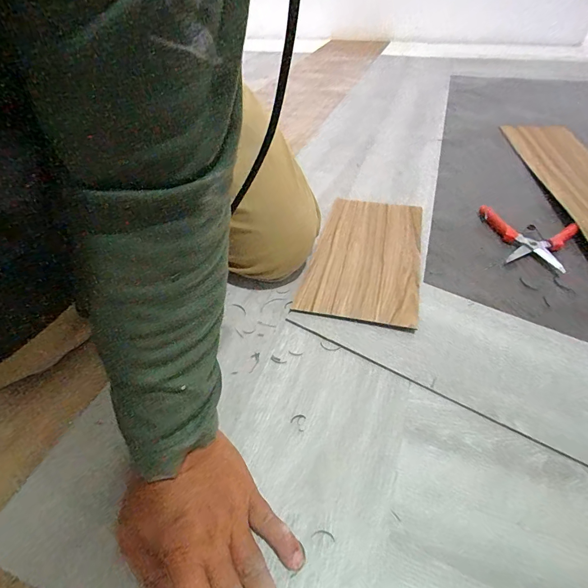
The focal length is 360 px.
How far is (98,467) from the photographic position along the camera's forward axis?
32.4 cm

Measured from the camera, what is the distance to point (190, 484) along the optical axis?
27.6cm

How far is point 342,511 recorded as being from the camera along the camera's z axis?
0.958ft

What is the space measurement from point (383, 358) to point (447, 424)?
8.9cm

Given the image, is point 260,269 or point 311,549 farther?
point 260,269

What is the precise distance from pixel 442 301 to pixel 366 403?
17.4cm

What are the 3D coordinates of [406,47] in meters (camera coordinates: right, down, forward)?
(0.525, -1.151, 1.681)

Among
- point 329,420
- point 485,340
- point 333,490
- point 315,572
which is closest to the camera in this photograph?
point 315,572

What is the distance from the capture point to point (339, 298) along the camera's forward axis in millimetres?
457

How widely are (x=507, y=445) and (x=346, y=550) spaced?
0.174 meters

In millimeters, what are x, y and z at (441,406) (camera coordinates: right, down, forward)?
(146, 111, 355)

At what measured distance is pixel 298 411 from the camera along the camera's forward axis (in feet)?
1.169

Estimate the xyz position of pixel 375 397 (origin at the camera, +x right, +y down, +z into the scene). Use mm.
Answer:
(84, 106, 370)

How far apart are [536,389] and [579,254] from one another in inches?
9.83

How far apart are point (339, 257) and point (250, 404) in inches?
10.16

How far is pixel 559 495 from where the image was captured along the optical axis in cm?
30.3

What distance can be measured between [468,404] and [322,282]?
0.734 ft

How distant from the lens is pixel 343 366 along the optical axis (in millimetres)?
396

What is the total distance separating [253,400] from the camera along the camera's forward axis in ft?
1.203

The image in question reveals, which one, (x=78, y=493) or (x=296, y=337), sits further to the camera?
(x=296, y=337)

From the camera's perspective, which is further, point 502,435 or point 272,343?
point 272,343

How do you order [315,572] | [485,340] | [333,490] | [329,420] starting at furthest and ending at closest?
[485,340] → [329,420] → [333,490] → [315,572]

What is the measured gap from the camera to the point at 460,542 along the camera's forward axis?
280 mm
